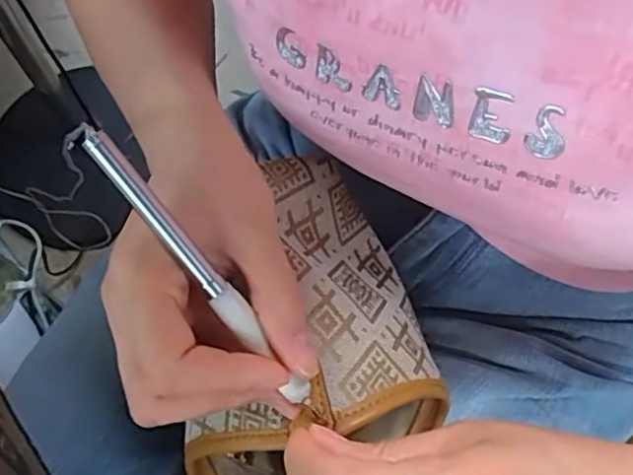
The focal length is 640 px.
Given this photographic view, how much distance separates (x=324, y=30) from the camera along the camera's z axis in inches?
9.52

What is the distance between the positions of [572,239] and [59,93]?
1.001 meters

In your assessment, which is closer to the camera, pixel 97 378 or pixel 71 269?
pixel 97 378

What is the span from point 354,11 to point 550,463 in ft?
0.557

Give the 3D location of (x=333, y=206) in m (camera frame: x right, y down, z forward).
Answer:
(0.009, -0.016, 0.334)

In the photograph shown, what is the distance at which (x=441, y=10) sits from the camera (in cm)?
21.5

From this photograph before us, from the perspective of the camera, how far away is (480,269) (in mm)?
372

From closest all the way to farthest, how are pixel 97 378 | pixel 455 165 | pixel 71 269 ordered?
1. pixel 455 165
2. pixel 97 378
3. pixel 71 269

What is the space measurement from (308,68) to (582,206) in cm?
12.2

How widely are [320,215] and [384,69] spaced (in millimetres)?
103

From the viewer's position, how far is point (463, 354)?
15.11 inches

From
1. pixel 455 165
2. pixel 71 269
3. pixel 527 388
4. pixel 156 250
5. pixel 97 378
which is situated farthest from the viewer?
pixel 71 269

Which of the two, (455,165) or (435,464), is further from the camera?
(455,165)

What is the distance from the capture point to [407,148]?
0.265 m

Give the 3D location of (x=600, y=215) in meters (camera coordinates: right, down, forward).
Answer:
(0.104, -0.008, 0.233)

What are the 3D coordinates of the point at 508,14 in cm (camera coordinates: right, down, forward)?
(6.1, -7.2, 20.4)

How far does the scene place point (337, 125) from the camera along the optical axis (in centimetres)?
28.1

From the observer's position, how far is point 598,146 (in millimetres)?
214

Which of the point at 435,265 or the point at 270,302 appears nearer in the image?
the point at 270,302

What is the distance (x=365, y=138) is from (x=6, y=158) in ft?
3.225

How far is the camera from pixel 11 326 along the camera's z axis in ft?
2.866

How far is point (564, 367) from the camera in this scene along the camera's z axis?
368 millimetres

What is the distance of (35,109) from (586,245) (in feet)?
3.596
